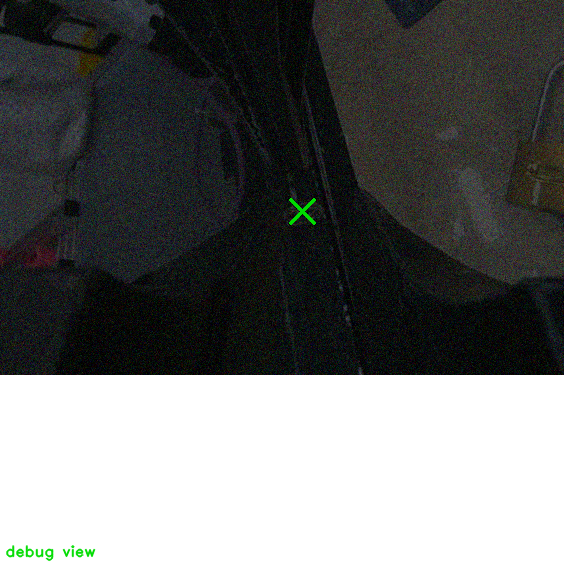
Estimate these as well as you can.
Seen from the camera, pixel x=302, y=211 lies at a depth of 0.16m.
